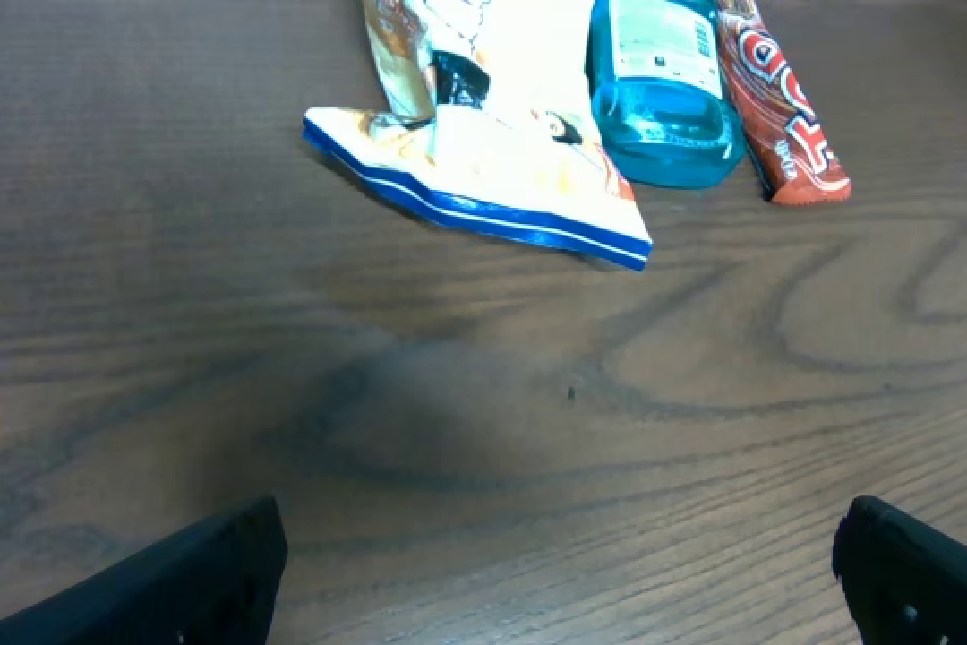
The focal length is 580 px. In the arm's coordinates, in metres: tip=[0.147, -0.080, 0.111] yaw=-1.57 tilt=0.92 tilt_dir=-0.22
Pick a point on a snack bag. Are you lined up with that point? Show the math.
Snack bag: at (484, 154)
Going straight down, the gripper lands at: (454, 562)
Offset right in the picture ~ -0.007 m (as if seen from straight overhead; perspective puts the point's pixel right of the landing spot)
Offset up in the picture ~ 0.142 m
Picture right, in the arm's axes = (cos(yaw), sin(yaw)) = (cos(-1.57), sin(-1.57)) = (0.001, -1.000)
Picture up, in the arm's axes = (-sin(yaw), cos(yaw)) = (1.000, 0.001)
Move = offset right * picture right + offset up * picture up = -0.007 * (0.001, -1.000) + 0.142 * (1.000, 0.001) = (0.142, 0.007) m
Goal = tip + move = (0.147, -0.080) + (0.142, 0.007) = (0.289, -0.073) m
Distance to move = sqrt(0.142**2 + 0.007**2) = 0.142 m
Lined up (within 0.02 m)? 0.142 >= 0.02, so no
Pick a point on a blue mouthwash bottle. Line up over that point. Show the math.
Blue mouthwash bottle: at (667, 117)
Going straight down, the gripper lands at: (454, 562)
Offset right in the picture ~ 0.076 m
Offset up in the picture ~ 0.193 m
Picture right, in the arm's axes = (cos(yaw), sin(yaw)) = (cos(-1.57), sin(-1.57)) = (0.001, -1.000)
Picture up, in the arm's axes = (-sin(yaw), cos(yaw)) = (1.000, 0.001)
Move = offset right * picture right + offset up * picture up = 0.076 * (0.001, -1.000) + 0.193 * (1.000, 0.001) = (0.193, -0.076) m
Goal = tip + move = (0.147, -0.080) + (0.193, -0.076) = (0.340, -0.156) m
Distance to move = sqrt(0.193**2 + (-0.076)**2) = 0.207 m
Lined up to begin with (within 0.02 m)? 0.207 >= 0.02, so no
